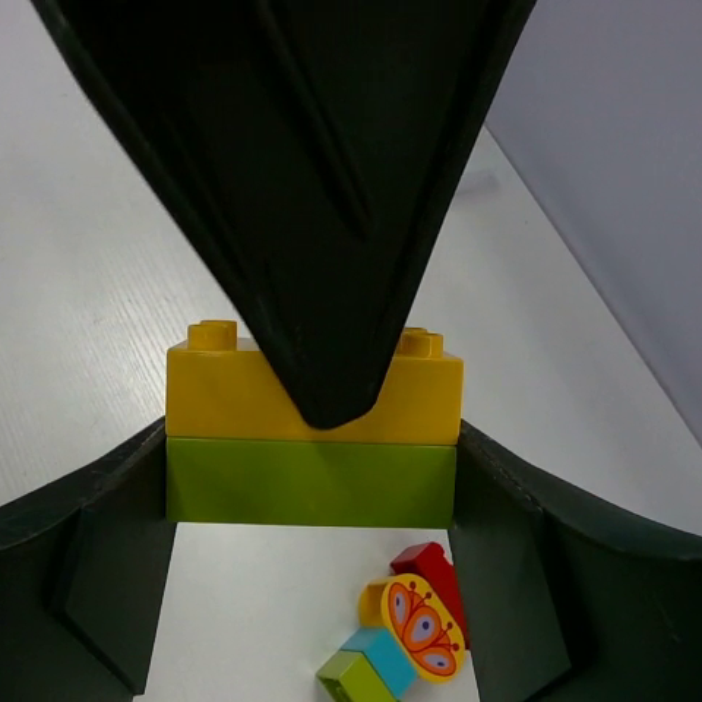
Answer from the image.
[request] What lateral correction lines the TCP up with the yellow brick at (224,391) in cm?
[reply] left: 1.8 cm
[request] What is the lateral distance, with direction, from the gripper tips to the lime green brick at (231,481) in cm?
[reply] left: 1.6 cm
[request] What lateral offset separates the lime green lego at (348,676) from the gripper's fingertips in cm?
[reply] right: 2.1 cm
